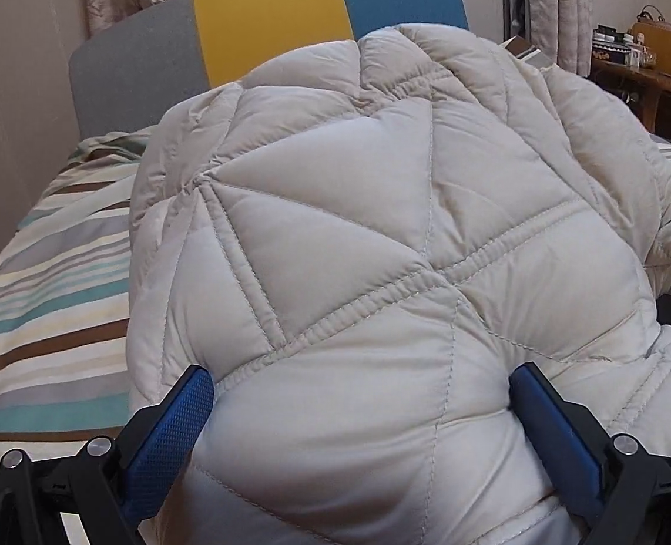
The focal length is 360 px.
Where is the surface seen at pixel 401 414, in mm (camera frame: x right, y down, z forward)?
(16, 36, 86)

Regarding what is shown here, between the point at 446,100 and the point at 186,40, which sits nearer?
the point at 446,100

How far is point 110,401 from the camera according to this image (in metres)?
0.178

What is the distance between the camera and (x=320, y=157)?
123 millimetres

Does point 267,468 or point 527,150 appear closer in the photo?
point 267,468

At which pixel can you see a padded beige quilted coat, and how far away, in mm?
[393,242], 108 mm

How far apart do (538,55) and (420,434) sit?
3.236 ft

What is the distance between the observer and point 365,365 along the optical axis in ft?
0.310

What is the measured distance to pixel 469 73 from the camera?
13.8 centimetres

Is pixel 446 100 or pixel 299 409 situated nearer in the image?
pixel 299 409

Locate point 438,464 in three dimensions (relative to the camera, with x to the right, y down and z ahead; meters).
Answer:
(0.025, 0.048, 0.079)

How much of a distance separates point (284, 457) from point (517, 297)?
0.082 metres

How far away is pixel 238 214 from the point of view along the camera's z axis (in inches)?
4.86

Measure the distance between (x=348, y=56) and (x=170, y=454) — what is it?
0.584 ft

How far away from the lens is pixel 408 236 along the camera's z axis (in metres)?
0.109

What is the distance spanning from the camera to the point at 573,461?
0.204ft

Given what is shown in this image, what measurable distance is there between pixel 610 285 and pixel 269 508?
13.0 cm

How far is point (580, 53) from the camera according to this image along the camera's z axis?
3.196 ft
